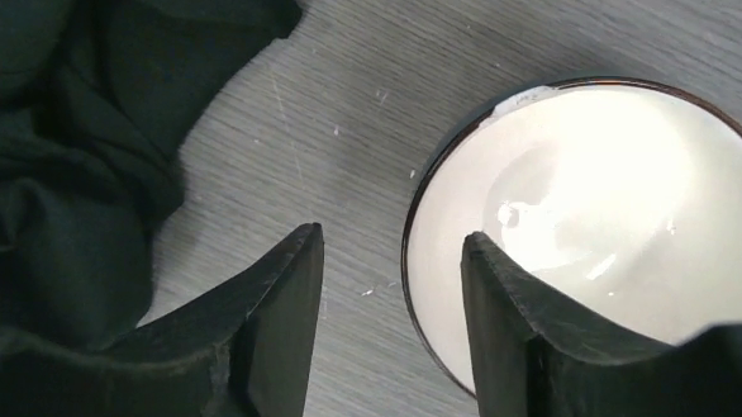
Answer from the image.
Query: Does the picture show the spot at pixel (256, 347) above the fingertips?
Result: No.
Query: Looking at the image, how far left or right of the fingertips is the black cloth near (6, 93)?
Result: Left 125 mm.
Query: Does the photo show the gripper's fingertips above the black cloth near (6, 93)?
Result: No.
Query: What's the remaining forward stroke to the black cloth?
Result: 52 mm.
